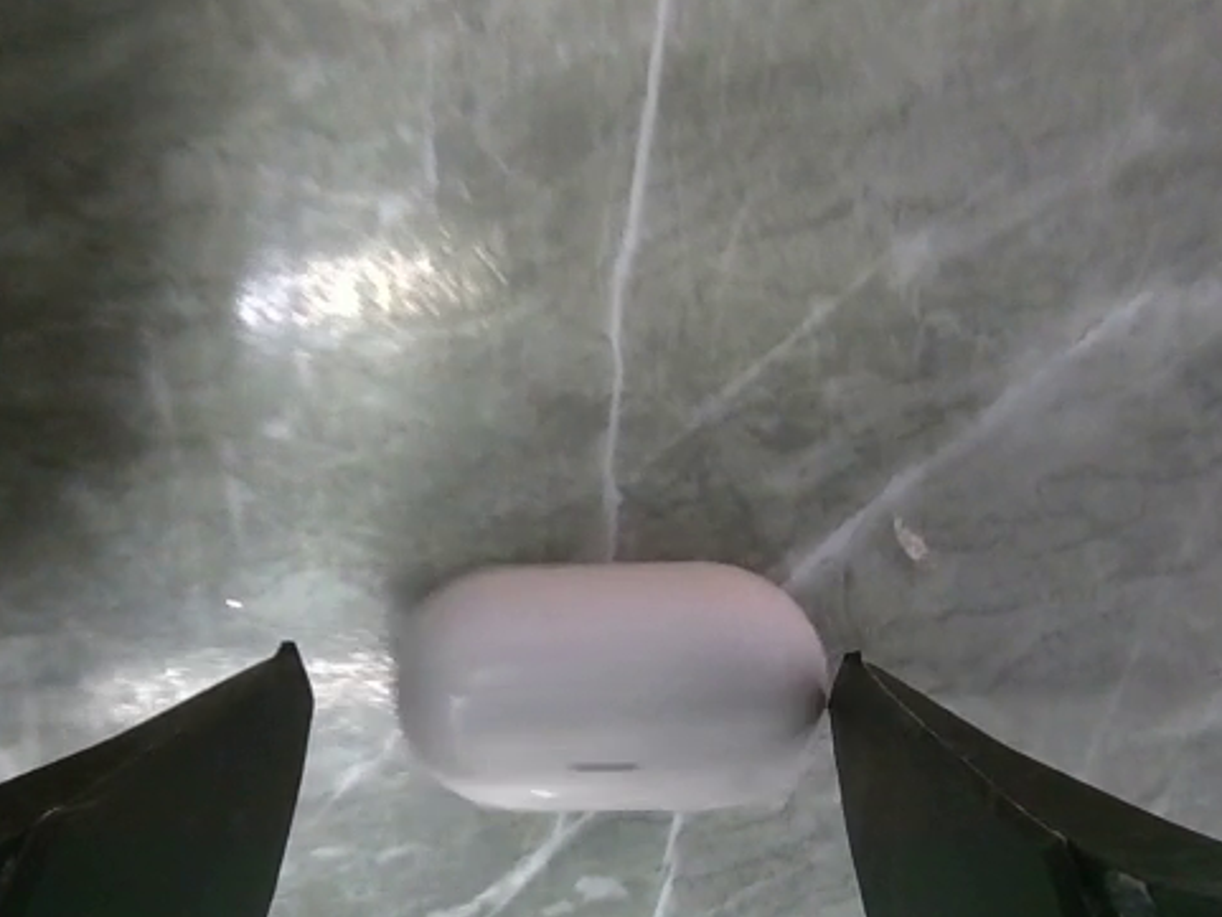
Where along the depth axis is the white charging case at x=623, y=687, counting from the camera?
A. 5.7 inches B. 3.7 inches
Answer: A
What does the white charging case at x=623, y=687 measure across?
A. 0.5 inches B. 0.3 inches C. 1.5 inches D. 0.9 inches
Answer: C
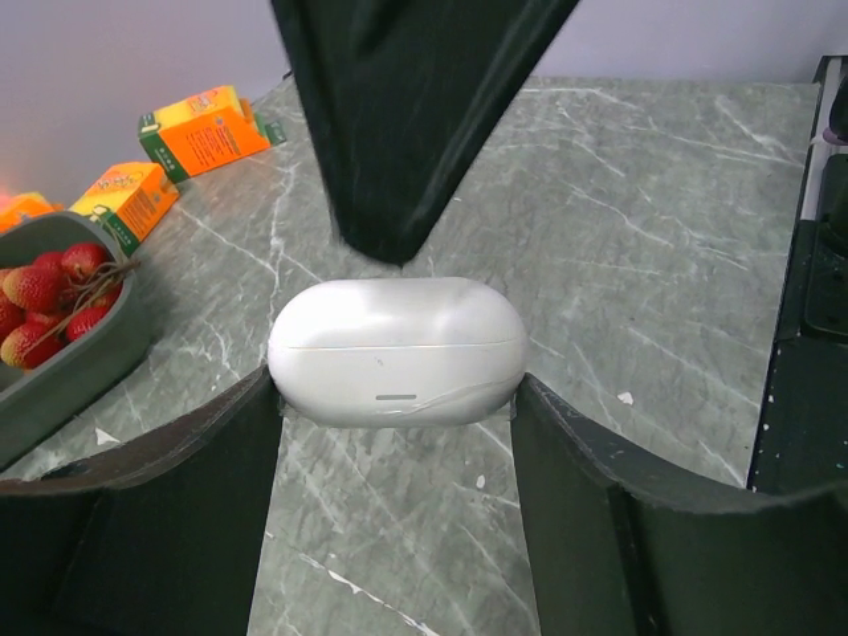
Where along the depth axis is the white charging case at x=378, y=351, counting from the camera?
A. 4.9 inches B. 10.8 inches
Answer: A
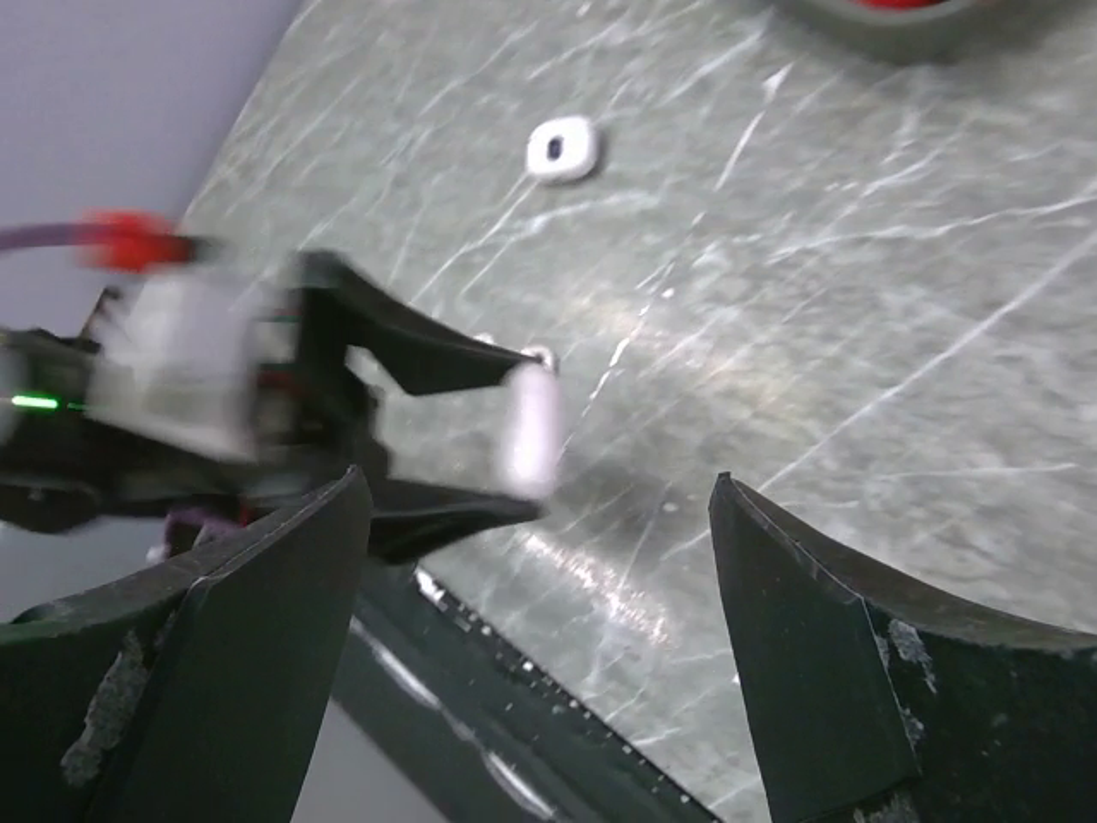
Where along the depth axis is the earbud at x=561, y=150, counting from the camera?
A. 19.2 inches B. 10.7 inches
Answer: A
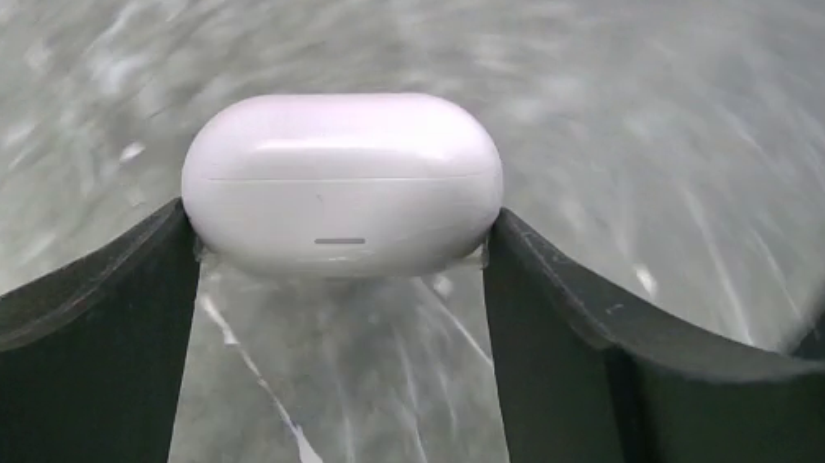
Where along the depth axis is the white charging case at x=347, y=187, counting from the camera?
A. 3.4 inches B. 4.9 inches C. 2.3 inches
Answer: B
